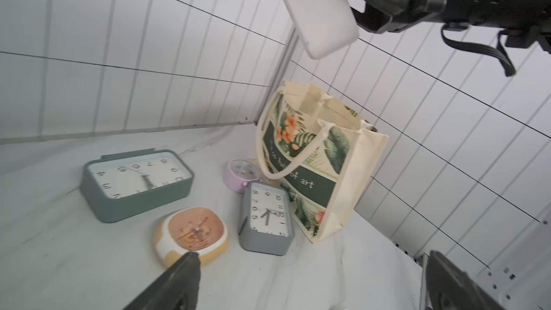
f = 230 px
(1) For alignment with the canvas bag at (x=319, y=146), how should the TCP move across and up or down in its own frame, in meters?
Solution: Go 0.027 m to the right and 0.156 m down.
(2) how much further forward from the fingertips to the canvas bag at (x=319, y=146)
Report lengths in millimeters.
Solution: Still 354 mm.
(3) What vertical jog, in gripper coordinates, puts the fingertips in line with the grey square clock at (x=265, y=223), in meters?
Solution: It's 0.257 m down.
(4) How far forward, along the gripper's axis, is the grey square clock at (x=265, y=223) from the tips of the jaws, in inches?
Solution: I'd say 10.0 in.
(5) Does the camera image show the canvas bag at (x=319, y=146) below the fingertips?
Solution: No.
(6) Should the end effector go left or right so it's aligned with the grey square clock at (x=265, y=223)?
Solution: That's left.
